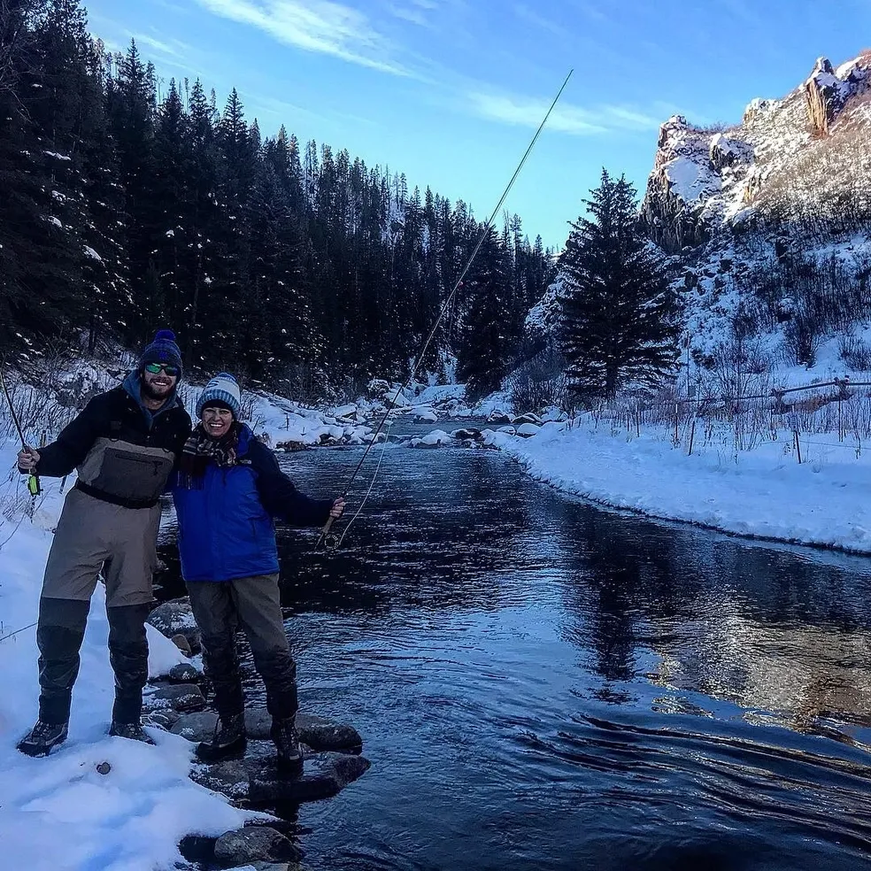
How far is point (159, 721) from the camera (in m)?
4.566
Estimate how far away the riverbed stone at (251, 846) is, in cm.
316.6
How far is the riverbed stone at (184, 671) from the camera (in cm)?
560.9
